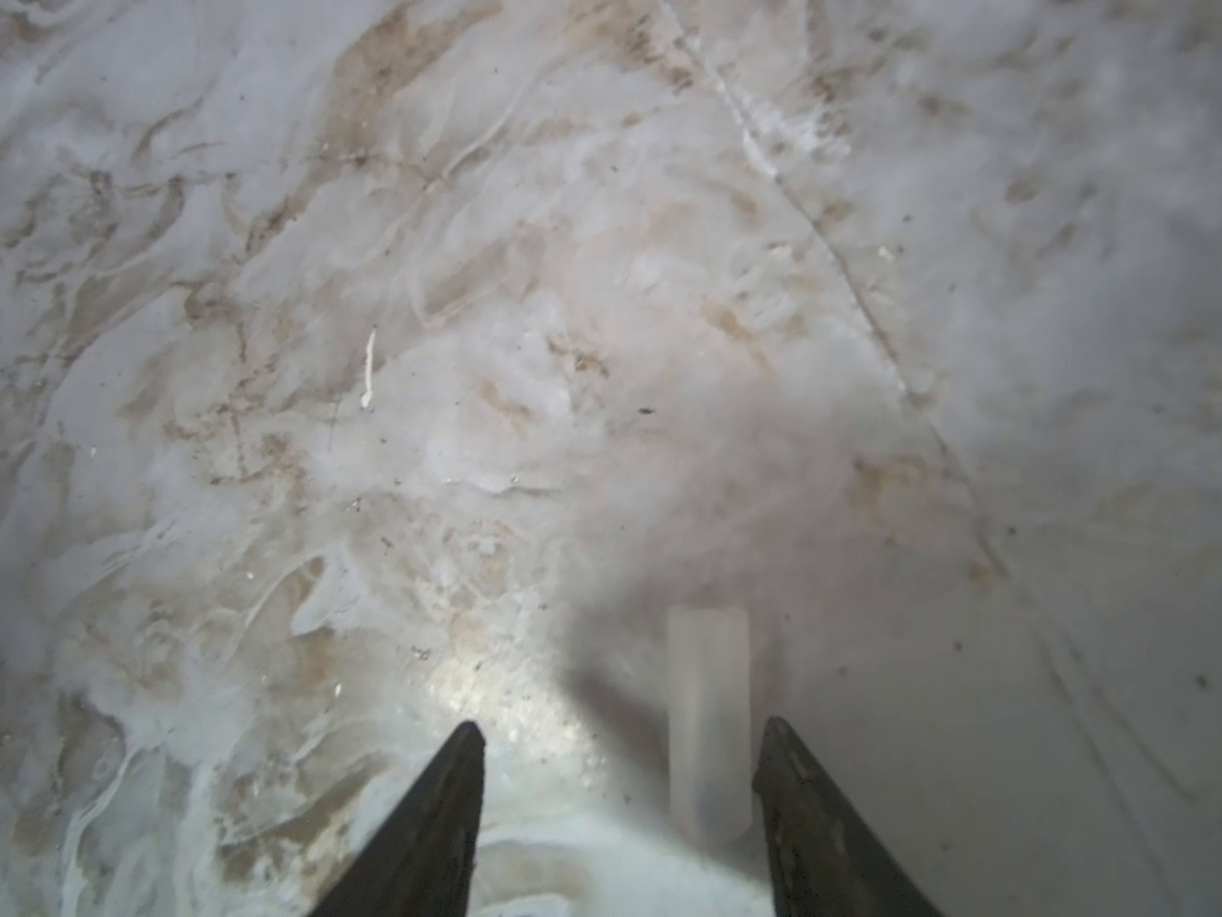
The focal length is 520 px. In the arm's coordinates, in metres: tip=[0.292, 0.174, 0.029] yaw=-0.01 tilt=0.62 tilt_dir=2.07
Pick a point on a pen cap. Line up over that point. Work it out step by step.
Pen cap: at (709, 699)
Where the gripper would land: (638, 715)
Gap right in the image ≈ 0.015 m
Gap up in the image ≈ 0.005 m
Image right, in the arm's axes = (cos(yaw), sin(yaw)) = (cos(-0.01), sin(-0.01)) = (1.000, -0.010)
Image up, in the arm's axes = (-sin(yaw), cos(yaw)) = (0.010, 1.000)
Move = gap right × image right + gap up × image up = 0.015 × (1.000, -0.010) + 0.005 × (0.010, 1.000) = (0.015, 0.005) m
New position = tip + move = (0.292, 0.174) + (0.015, 0.005) = (0.307, 0.179) m
Distance to move = √(0.015² + 0.005²) = 0.016 m
Lined up before moving (within 0.02 m)? 0.016 < 0.02, so yes
